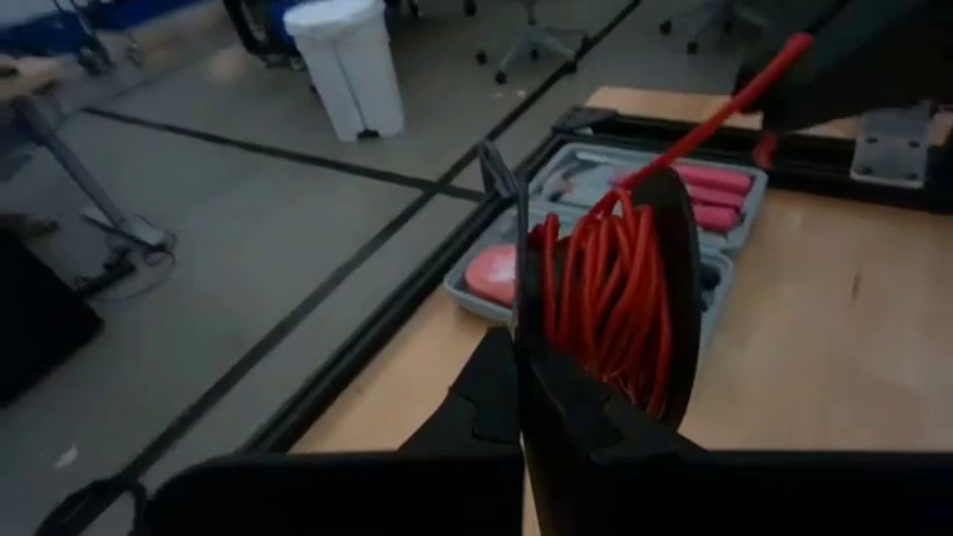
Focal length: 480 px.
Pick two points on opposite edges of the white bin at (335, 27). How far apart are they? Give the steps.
True size: about 38.1 cm
Edges: (311, 76), (390, 61)
Size in the image = sqrt((390 - 311)^2 + (76 - 61)^2) = 80 px
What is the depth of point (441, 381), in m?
0.360
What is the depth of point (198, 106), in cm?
328.6
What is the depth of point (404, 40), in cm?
358.0
